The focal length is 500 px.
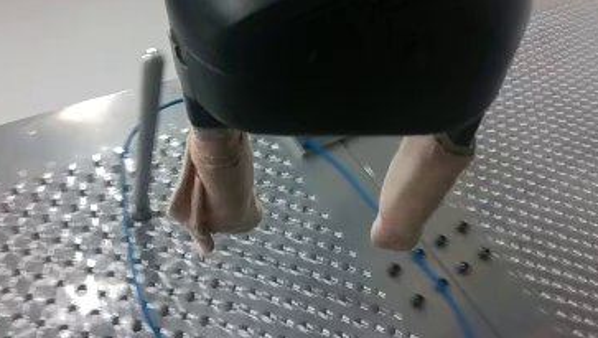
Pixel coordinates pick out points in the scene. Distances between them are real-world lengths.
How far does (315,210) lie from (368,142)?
0.10 m

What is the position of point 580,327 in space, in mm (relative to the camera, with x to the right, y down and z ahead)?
(245, 138, 436)

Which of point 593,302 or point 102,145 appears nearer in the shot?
point 102,145

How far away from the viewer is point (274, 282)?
0.38 m

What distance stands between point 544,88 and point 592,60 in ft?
0.44

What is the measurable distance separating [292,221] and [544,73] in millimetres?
428

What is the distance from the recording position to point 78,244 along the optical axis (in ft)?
1.14

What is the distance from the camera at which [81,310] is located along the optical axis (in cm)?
32.4

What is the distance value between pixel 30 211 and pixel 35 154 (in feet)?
0.17

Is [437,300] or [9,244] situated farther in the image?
[437,300]

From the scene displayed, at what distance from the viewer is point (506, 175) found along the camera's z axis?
52.0 centimetres

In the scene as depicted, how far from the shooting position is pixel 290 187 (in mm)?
431

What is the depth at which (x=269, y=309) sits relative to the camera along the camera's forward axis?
14.28 inches

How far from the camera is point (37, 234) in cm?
34.4

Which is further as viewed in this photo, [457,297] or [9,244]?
[457,297]

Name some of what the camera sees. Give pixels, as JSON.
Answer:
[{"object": "blue cable", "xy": [346, 173]}]

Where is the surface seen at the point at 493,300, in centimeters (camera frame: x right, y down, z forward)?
(16.5, 11.2, 42.5)

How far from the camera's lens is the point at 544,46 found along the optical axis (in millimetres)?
683
